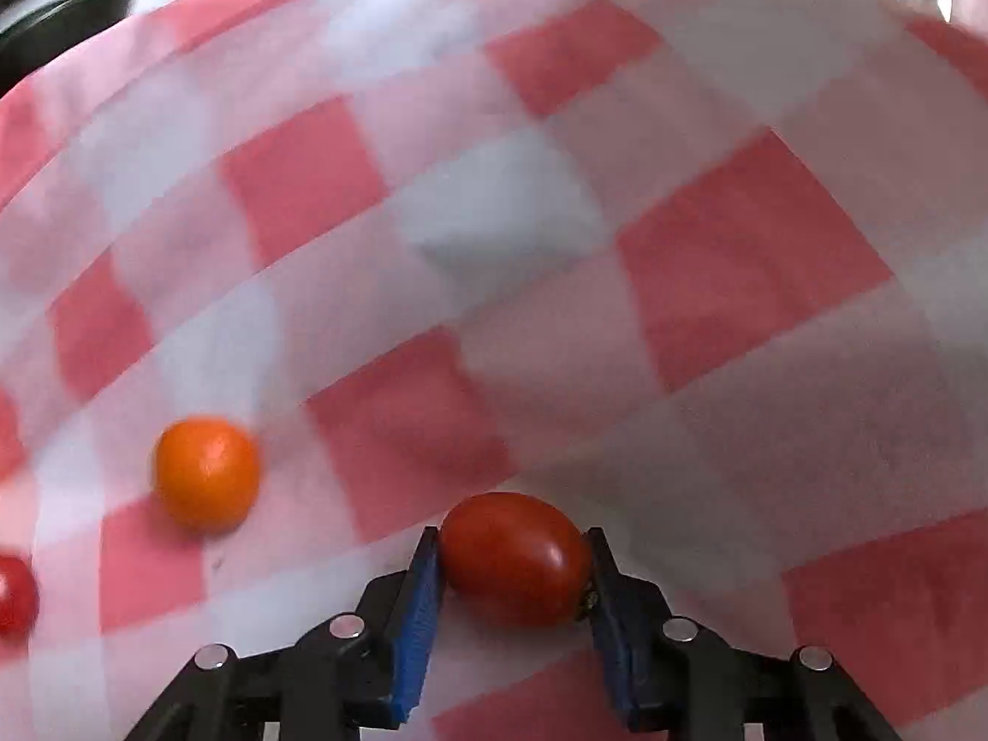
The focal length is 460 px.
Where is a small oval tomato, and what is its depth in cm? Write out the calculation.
Position in the image: (514, 559)
Endpoints: (439, 550), (590, 567)
Apparent size = sqrt((590 - 439)**2 + (567 - 550)**2) = 152 px
Physical size ~ 3.6 cm
Depth = focal length * physical size / apparent size = 460 * 3.6 / 152 = 10.9 cm
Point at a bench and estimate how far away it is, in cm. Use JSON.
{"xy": [754, 271], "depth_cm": 8.3}
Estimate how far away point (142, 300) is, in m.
0.128
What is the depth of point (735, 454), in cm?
9.0
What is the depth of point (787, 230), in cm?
7.8
